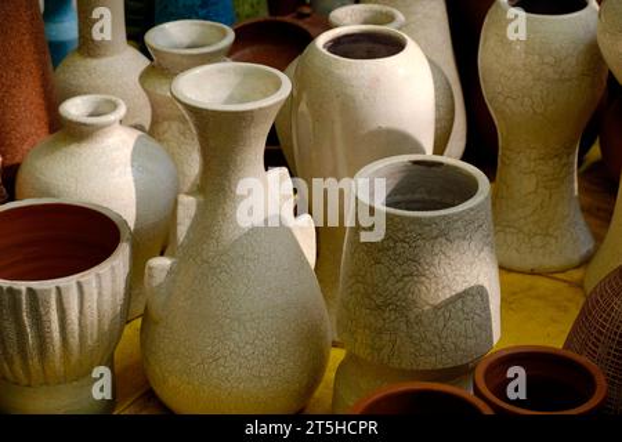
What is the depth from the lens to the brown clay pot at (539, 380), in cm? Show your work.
Opposite edges: (473, 380), (605, 380)
Physical size across the view ≈ 16.5 cm
Apparent size = 605 − 473 = 132 px
Focal length ≈ 1530 px
Depth = focal length × physical size ÷ apparent size = 1530 × 16.5 ÷ 132 = 191.2 cm
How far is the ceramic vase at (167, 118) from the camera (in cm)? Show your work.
Opposite edges: (224, 24), (179, 191)
Physical size across the view ≈ 27.4 cm
Apparent size = √((224 − 179)² + (191 − 24)²) = 173 px
Depth = focal length × physical size ÷ apparent size = 1530 × 27.4 ÷ 173 = 242.3 cm
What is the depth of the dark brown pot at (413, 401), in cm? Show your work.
Opposite edges: (352, 408), (492, 409)
Physical size across the view ≈ 16.8 cm
Apparent size = √((492 − 352)² + (409 − 408)²) = 140 px
Depth = focal length × physical size ÷ apparent size = 1530 × 16.8 ÷ 140 = 183.6 cm
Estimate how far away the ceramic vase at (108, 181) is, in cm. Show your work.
Opposite edges: (19, 166), (143, 300)
Physical size across the view ≈ 26.7 cm
Apparent size = √((143 − 19)² + (300 − 166)²) = 183 px
Depth = focal length × physical size ÷ apparent size = 1530 × 26.7 ÷ 183 = 223.2 cm
